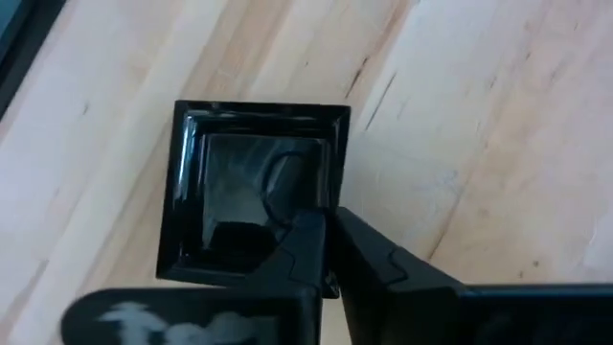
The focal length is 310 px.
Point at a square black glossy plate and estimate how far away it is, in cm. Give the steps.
Location: (256, 161)
Edge pixels: (167, 183), (337, 201)
Size in the image = sqrt((337 - 167)**2 + (201 - 183)**2) = 171 px
True size ~ 6.0 cm
Distance = focal length * true size / size in the image = 310 * 6.0 / 171 = 10.9 cm
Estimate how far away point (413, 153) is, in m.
0.114
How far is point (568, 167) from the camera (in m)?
0.108
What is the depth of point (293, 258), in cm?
6.9
